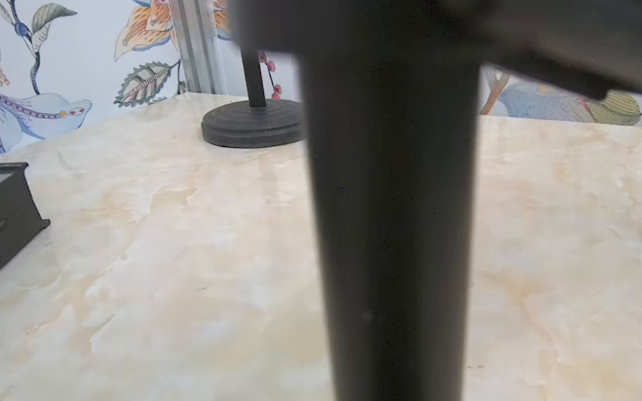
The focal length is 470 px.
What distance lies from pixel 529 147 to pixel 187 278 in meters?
0.314

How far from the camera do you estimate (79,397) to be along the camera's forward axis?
0.198 metres

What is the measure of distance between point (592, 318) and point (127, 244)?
0.269 metres

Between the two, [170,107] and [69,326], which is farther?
[170,107]

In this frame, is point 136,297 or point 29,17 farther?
point 29,17

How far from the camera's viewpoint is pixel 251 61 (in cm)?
49.4

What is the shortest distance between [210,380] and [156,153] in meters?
0.306

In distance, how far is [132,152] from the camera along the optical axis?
471mm

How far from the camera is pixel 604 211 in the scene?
0.298 metres

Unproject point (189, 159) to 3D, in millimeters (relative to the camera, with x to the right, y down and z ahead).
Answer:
(-109, -30, 446)

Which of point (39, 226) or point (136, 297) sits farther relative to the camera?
point (39, 226)

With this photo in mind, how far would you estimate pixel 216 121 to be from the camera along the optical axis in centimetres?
49.6

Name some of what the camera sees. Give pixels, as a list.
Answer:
- upright stand pole (394, 295)

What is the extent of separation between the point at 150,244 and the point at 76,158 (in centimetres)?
19.7

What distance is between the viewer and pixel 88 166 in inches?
17.41

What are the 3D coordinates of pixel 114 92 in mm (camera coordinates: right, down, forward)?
(-238, -115, 644)

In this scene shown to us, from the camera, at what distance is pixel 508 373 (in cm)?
17.9

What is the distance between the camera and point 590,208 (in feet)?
0.993
